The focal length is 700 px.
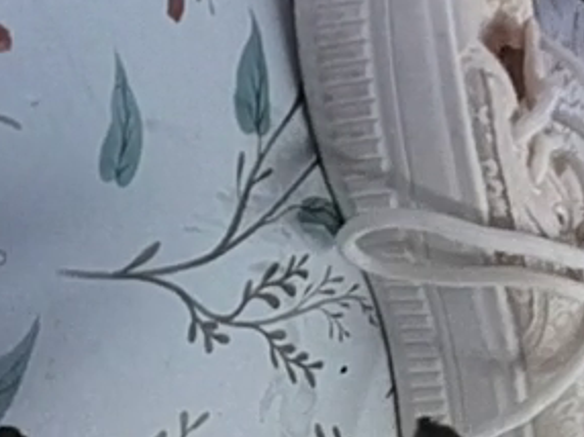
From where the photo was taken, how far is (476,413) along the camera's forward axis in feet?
0.651

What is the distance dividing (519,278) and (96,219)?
0.109m

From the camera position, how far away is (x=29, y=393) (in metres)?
0.115

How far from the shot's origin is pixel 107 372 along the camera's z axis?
0.424ft

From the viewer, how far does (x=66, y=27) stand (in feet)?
0.409

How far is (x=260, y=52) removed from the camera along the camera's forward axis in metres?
0.174

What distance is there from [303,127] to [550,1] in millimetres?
329

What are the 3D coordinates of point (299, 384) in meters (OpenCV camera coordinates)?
(0.002, 0.043, 0.179)

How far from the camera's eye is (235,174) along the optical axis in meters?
0.163

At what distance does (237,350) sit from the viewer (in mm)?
160

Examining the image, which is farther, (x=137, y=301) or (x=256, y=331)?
(x=256, y=331)

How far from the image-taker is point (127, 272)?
0.135 m

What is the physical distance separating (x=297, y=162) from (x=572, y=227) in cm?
8.6

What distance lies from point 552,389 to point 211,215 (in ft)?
0.346

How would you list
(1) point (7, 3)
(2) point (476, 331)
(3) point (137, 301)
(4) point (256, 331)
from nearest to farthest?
(1) point (7, 3) → (3) point (137, 301) → (4) point (256, 331) → (2) point (476, 331)

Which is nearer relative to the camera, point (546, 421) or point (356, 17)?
point (356, 17)

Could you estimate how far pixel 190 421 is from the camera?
14.7cm

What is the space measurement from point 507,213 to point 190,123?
0.084 m

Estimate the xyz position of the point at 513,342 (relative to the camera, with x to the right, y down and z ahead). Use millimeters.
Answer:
(61, 35, 185)

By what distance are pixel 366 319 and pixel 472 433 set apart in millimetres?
47

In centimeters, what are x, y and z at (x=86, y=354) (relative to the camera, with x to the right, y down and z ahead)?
(-3.8, 2.6, 12.6)

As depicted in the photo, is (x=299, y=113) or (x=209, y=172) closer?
(x=209, y=172)

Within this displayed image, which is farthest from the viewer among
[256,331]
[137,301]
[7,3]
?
[256,331]
